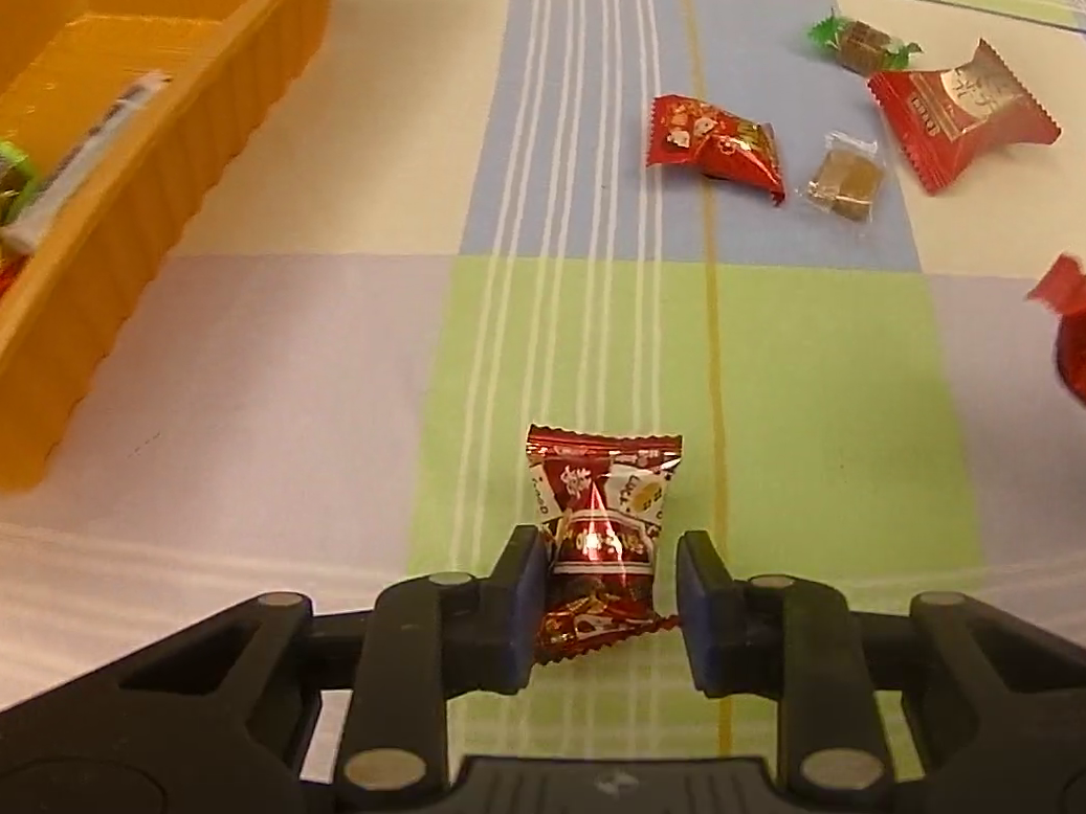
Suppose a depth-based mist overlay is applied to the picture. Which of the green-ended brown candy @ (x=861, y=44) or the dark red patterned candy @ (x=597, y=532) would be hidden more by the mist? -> the green-ended brown candy
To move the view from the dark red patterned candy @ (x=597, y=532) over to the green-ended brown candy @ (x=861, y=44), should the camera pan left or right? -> right
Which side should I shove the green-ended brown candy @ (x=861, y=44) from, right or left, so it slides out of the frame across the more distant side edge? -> right
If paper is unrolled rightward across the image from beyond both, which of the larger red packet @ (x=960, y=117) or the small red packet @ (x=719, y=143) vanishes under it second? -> the larger red packet
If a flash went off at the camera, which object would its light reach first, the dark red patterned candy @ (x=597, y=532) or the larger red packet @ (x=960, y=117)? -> the dark red patterned candy
